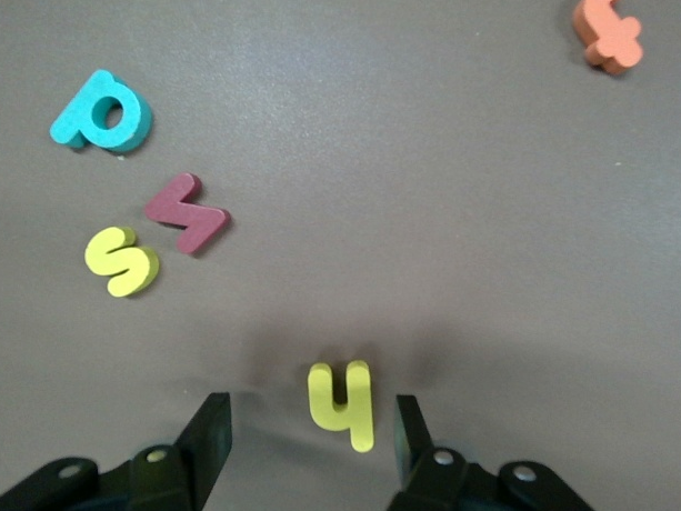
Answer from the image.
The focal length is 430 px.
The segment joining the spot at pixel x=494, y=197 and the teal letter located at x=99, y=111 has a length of 150mm.
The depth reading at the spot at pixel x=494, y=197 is 162mm.
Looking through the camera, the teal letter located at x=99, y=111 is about 157mm away.
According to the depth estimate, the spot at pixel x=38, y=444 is 171mm from the camera.
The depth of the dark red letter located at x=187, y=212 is 156mm.
